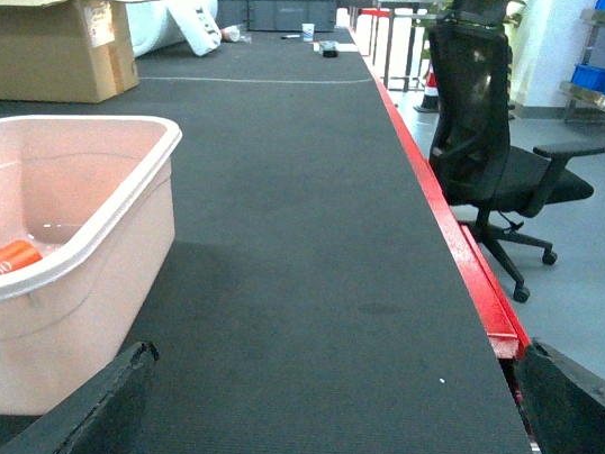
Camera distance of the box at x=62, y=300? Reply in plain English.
The depth is 277 millimeters.
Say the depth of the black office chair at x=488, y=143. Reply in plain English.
Roughly 1613 millimeters from the viewpoint.
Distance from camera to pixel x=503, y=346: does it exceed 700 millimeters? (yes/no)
no
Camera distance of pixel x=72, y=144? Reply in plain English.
Pixel x=72, y=144 sits about 512 millimeters away.
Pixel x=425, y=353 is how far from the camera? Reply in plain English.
Looks like 407 millimeters.
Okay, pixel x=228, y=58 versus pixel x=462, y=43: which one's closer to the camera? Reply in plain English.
Pixel x=462, y=43 is nearer.
